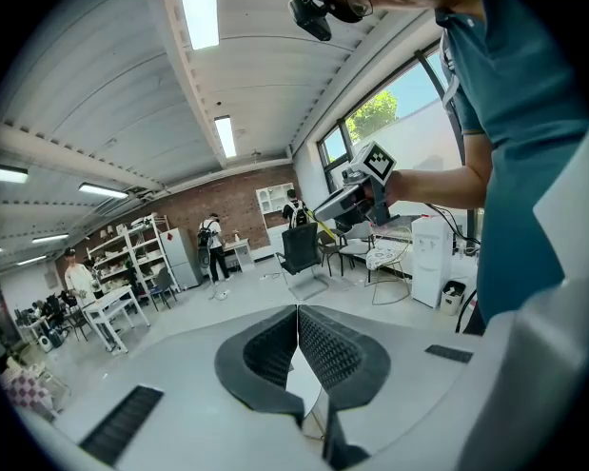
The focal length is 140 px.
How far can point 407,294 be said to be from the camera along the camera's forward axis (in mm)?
1503

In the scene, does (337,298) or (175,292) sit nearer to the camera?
(337,298)

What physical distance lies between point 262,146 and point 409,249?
4075mm

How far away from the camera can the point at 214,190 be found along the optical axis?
3842 millimetres

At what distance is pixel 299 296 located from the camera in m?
2.187

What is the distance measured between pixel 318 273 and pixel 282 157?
378.5cm

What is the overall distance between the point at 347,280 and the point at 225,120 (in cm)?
313.5

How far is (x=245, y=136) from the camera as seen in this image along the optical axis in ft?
9.194

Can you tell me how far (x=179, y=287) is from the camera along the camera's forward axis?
3.150 m

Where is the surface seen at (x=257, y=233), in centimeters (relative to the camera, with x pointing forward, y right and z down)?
(440.2, -115.8, -6.0)

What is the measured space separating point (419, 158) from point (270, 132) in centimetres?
305.5

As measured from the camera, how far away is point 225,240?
13.488 feet

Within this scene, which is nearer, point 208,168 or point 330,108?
point 330,108

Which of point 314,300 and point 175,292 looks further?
point 175,292

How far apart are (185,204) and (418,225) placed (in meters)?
5.144

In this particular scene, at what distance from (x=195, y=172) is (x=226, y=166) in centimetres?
96.5

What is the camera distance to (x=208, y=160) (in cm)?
322.2

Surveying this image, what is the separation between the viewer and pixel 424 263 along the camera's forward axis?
118.0 cm

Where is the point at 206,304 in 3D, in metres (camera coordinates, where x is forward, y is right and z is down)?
(2.372, -1.710, 1.347)

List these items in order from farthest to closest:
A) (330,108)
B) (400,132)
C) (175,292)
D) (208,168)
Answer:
(208,168) > (175,292) > (330,108) > (400,132)

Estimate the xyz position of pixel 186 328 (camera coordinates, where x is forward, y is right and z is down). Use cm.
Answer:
(171.2, -168.6, 146.7)

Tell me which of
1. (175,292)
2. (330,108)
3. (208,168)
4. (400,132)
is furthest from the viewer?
(208,168)

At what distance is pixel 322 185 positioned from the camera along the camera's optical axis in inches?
140.22
